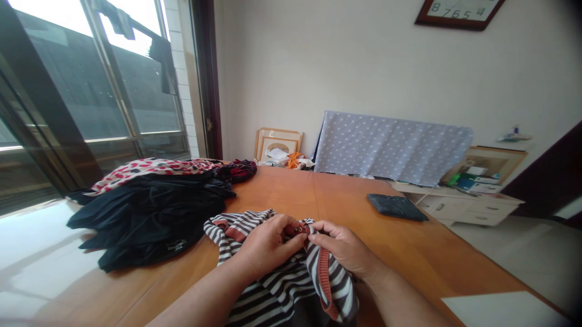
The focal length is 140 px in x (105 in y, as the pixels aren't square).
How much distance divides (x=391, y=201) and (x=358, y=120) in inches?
38.24

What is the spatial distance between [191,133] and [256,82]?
0.88m

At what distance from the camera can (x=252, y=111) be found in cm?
142.2

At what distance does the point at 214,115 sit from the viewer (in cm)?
127.4

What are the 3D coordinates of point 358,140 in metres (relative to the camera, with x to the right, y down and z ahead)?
(0.608, -0.326, 1.328)

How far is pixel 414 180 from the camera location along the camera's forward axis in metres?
1.51

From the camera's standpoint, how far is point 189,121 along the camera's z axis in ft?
4.36

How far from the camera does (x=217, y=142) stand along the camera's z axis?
1.42 m

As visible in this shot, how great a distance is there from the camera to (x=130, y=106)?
6.411ft

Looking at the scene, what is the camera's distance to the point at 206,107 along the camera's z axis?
3.900 feet

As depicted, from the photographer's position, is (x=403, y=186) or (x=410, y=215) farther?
(x=403, y=186)

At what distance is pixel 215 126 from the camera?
131.7 centimetres

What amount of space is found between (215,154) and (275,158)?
0.62m

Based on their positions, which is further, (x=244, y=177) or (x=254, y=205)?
(x=244, y=177)

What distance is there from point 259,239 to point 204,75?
1460 mm

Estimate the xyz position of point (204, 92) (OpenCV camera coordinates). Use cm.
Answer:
(-68.1, -77.7, 112.9)

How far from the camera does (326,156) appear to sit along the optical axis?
138.7 cm

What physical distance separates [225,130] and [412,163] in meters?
1.94

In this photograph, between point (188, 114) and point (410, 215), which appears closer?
point (410, 215)

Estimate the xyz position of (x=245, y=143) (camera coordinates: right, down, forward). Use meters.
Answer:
(-0.514, -0.354, 1.580)

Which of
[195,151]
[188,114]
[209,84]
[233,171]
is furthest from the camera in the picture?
[195,151]

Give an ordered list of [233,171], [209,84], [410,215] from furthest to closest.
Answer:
[209,84]
[233,171]
[410,215]

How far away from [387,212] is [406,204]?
12.7 centimetres
